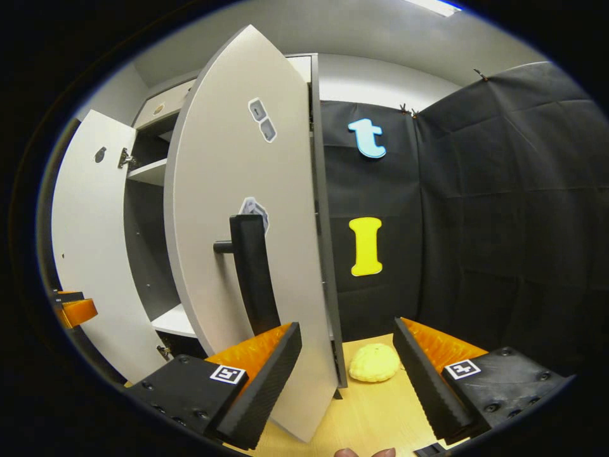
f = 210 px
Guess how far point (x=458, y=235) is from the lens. 773 mm.
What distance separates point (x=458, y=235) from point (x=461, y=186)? Around 274 mm.
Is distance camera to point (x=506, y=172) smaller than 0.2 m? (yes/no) No
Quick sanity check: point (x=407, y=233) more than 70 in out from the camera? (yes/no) No
